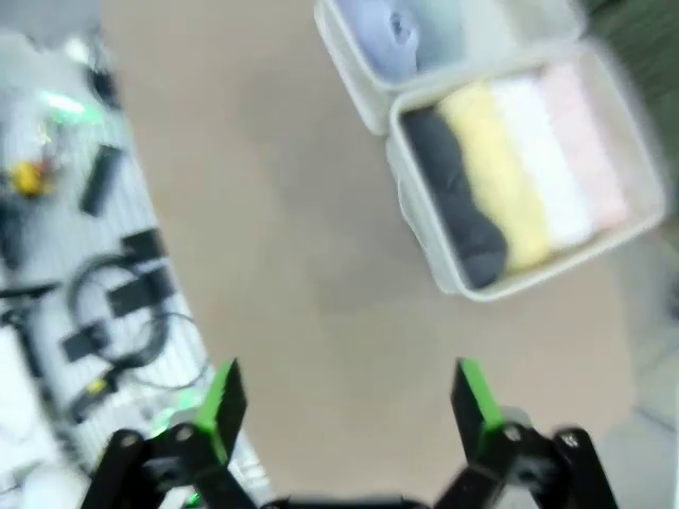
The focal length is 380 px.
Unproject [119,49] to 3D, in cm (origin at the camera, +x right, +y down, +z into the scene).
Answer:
(-37.3, -36.1, 50.2)

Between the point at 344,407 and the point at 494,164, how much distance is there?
37.0 cm

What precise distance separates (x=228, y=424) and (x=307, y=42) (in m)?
0.522

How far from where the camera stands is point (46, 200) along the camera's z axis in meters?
0.672

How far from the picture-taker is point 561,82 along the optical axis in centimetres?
38.5

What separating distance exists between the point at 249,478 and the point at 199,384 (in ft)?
0.714

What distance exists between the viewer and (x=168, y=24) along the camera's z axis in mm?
495

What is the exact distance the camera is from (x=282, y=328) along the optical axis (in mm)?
507

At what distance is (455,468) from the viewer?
0.498 meters

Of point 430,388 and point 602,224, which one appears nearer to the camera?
point 602,224

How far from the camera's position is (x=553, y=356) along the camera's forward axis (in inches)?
19.17

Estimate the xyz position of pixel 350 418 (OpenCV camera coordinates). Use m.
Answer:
(0.014, 0.214, 0.505)

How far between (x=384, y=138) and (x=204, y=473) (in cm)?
46.9

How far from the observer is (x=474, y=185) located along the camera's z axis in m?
0.409

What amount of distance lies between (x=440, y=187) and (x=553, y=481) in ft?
1.121

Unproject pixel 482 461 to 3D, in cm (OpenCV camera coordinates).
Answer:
(3.4, 4.8, 8.1)

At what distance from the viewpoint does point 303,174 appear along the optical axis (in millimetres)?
496

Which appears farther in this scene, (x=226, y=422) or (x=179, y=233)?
(x=179, y=233)

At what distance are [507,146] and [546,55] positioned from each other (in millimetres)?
121

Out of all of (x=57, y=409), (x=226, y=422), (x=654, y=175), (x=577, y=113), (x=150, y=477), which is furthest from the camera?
(x=57, y=409)

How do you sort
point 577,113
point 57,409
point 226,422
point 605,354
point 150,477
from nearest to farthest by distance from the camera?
point 150,477
point 226,422
point 577,113
point 605,354
point 57,409

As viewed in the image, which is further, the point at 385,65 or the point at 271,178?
the point at 271,178

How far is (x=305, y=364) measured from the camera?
50.7 cm
